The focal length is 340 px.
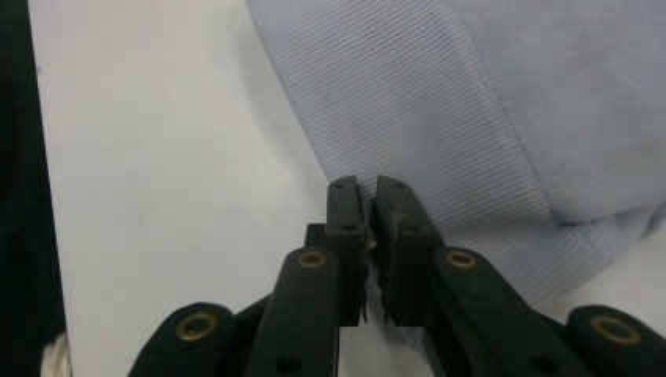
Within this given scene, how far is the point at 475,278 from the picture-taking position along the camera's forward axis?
64mm

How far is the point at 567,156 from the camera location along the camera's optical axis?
88 millimetres

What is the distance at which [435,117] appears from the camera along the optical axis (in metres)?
0.094

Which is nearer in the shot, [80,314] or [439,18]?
[439,18]

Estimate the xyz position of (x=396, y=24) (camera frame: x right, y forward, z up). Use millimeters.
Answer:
(18, 95, 46)

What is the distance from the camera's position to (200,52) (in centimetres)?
14.9

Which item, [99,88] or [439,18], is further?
[99,88]

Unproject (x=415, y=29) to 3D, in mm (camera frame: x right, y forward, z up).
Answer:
(23, 94, 44)

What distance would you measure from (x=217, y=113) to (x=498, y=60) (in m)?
0.103

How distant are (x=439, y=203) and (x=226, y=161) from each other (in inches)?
3.20

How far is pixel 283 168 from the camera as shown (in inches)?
5.08

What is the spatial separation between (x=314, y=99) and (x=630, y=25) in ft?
0.298

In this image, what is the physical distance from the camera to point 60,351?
131mm

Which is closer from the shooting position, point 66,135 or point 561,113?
point 561,113

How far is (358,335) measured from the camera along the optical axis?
11.0 centimetres

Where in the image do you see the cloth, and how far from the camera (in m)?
[486,118], 0.089 m

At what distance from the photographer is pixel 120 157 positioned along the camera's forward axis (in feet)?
0.447
